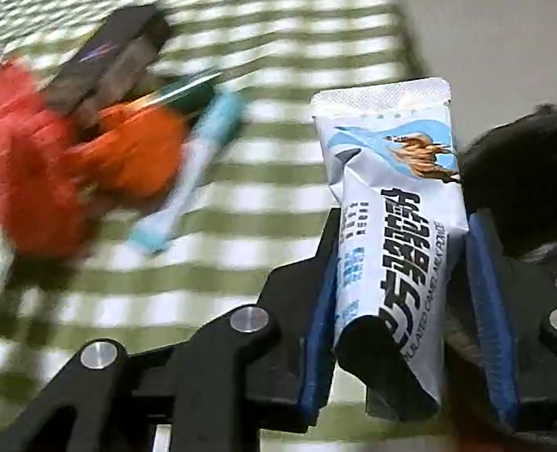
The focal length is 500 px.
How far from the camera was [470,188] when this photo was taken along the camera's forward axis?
1.032 ft

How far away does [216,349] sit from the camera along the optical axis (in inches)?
3.19

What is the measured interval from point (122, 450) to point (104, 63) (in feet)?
0.70

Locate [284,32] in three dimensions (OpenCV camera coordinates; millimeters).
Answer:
(1, -118, 295)

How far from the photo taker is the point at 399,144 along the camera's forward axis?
12.6 centimetres

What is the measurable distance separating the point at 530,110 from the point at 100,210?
1.01 m

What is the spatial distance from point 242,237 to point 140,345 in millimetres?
62

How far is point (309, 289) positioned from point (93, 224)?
0.17 meters

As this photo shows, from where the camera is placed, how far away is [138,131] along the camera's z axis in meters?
0.21

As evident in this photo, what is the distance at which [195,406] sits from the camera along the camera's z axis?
2.75 inches

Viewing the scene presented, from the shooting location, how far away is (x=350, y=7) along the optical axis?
30.3 centimetres

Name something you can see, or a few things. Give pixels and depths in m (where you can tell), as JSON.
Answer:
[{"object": "worktop", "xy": [84, 334]}, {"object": "dark box", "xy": [110, 64], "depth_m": 0.240}, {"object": "light blue tube", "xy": [190, 171], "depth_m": 0.225}]

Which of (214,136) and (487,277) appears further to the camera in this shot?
(214,136)

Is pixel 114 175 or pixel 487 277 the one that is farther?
pixel 114 175

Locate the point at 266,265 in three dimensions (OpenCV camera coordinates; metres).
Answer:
(-0.005, 0.016, 0.198)

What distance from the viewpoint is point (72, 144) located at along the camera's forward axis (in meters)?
0.22

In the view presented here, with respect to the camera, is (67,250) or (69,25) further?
(69,25)

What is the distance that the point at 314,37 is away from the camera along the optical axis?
0.942 feet
